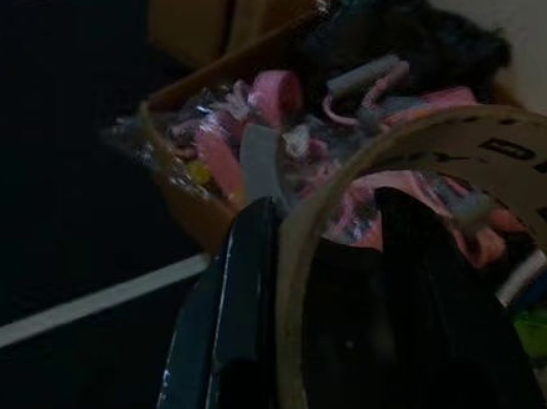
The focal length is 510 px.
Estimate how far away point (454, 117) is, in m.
0.085
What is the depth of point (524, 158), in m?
0.091
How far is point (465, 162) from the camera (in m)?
0.104
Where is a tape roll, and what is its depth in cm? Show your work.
Position in the image: (278, 98)
Endpoints: (259, 74), (295, 113)
Size in pixels = sqrt((295 - 259)**2 + (113 - 74)**2) = 53 px
Physical size ~ 7.7 cm
Depth = focal length * physical size / size in pixels = 510 * 7.7 / 53 = 74.1 cm
